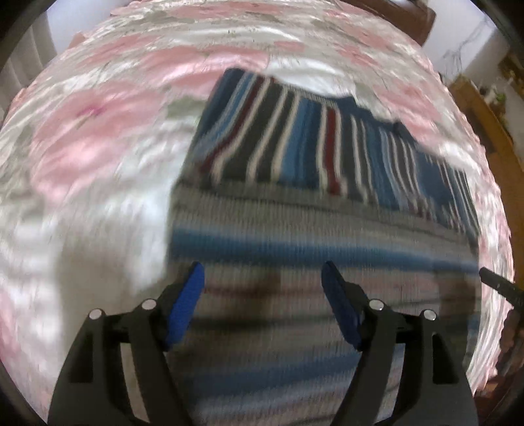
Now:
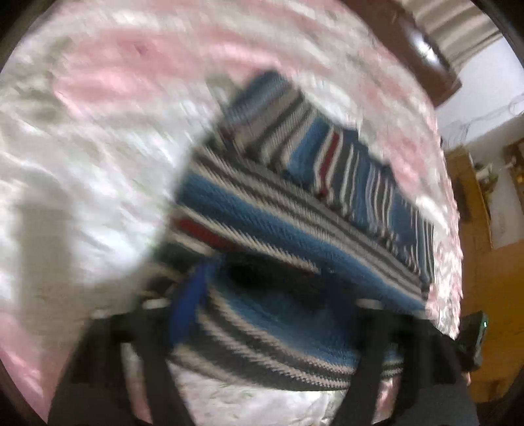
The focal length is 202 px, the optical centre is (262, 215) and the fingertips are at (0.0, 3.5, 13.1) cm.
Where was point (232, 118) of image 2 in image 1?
[206, 144]
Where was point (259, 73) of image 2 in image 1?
[222, 80]
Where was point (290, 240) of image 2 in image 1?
[309, 258]
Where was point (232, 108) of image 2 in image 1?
[205, 132]
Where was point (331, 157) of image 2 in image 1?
[333, 139]
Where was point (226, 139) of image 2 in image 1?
[204, 172]
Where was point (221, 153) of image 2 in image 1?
[202, 190]
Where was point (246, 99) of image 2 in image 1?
[217, 114]
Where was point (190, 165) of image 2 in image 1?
[172, 216]
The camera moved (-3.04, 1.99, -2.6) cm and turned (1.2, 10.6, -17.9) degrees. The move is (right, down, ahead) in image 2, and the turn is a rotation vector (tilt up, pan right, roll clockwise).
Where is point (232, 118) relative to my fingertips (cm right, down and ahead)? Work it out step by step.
In image 1: (206, 144)
Lens distortion: small
With the camera's turn undone = (206, 144) rotated by (-1.2, -10.6, 17.9) degrees = (190, 124)
Disparity in x = 190 − 232 = -42 px
Pixels from centre = 190 − 262 = -72 px
Depth = (focal length × move right − pixels from centre × move ahead) / disparity = (202 × (-3.04) − (-72) × (-2.6)) / (-42) = (-614.08 − 187.2) / (-42) = -801.28 / (-42) = 19.1 cm
Right of the camera ≈ -3.1 cm
Down from the camera ≈ -10.1 cm
Offset = (right, down, depth) − fingertips = (-3.1, -10.1, 19.1) − (0.0, 3.5, 13.1) = (-3.1, -13.6, 6.0) cm
Between the fingers? no
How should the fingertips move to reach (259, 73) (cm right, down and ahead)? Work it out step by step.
In image 1: (222, 80)
Lens distortion: large, but it has little effect on this depth
With the camera's turn undone = (222, 80) rotated by (-1.2, -10.6, 17.9) degrees = (228, 70)
Disparity in x = 228 − 259 = -31 px
Pixels from centre = 228 − 262 = -34 px
Depth = (focal length × move right − pixels from centre × move ahead) / disparity = (202 × (-3.04) − (-34) × (-2.6)) / (-31) = (-614.08 − 88.4) / (-31) = -702.48 / (-31) = 22.7 cm
Right of the camera ≈ -0.4 cm
Down from the camera ≈ -19.4 cm
Offset = (right, down, depth) − fingertips = (-0.4, -19.4, 22.7) − (0.0, 3.5, 13.1) = (-0.4, -22.9, 9.6) cm
Between the fingers? no
